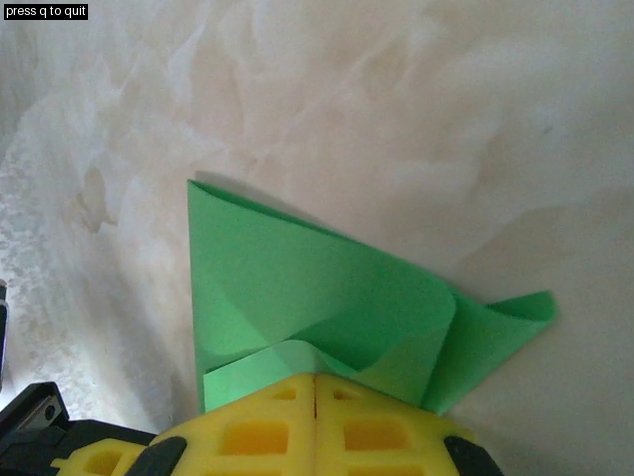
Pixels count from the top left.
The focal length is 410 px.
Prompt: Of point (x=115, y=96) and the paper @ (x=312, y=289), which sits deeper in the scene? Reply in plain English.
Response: Of point (x=115, y=96) and the paper @ (x=312, y=289), the one farther from the camera is point (x=115, y=96).

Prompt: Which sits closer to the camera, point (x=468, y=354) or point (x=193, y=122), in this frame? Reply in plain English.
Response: Of point (x=468, y=354) and point (x=193, y=122), the one in front from the camera's view is point (x=468, y=354).

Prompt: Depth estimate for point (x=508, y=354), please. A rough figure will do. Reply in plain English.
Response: Point (x=508, y=354) sits 62 millimeters from the camera.

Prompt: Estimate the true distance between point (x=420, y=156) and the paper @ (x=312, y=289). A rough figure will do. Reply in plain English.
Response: Straight-line distance, point (x=420, y=156) to the paper @ (x=312, y=289): 37 millimeters.

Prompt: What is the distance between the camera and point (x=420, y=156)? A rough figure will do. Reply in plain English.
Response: Relative to the camera, point (x=420, y=156) sits at a depth of 65 millimeters.

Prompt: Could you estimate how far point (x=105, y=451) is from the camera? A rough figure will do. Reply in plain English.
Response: Point (x=105, y=451) sits 139 millimeters from the camera.

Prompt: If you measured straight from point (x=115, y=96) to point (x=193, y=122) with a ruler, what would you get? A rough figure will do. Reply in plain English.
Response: A string stretched from point (x=115, y=96) to point (x=193, y=122) would measure 50 millimeters.

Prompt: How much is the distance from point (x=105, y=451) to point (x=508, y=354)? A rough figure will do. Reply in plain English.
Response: The estimated distance from point (x=508, y=354) to point (x=105, y=451) is 141 millimeters.

